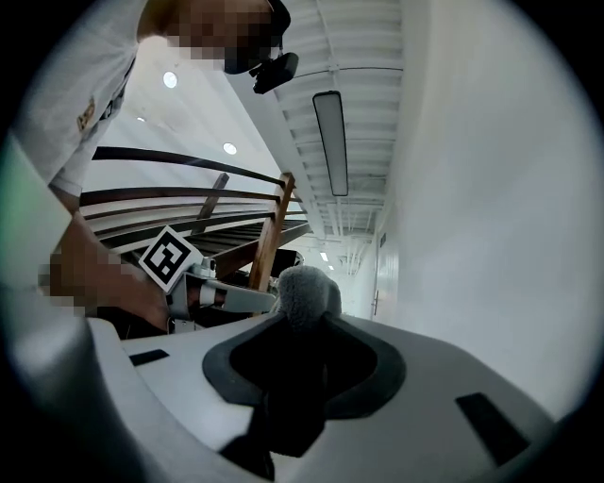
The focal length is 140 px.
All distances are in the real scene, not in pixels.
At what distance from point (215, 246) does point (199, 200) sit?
1273 mm

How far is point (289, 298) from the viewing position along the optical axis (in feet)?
0.324

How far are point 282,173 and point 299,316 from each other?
1933 millimetres

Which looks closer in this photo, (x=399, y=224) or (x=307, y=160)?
(x=399, y=224)

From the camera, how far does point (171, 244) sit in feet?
0.492

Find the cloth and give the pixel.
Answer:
(308, 287)

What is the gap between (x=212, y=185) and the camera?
7.287ft

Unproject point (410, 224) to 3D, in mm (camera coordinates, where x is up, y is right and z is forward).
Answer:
(125, 770, 886)

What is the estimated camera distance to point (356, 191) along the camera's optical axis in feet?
6.352

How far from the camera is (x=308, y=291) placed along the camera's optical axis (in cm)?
9.8

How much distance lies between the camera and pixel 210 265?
0.213 meters

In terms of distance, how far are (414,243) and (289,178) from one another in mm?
1527

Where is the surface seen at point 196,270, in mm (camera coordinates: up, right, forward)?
(-38, -146, 166)

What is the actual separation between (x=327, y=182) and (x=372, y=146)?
868mm

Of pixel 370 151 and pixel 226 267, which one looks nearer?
pixel 226 267

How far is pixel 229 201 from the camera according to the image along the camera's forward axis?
8.421ft

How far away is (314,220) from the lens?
2.886 metres

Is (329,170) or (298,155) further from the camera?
(298,155)
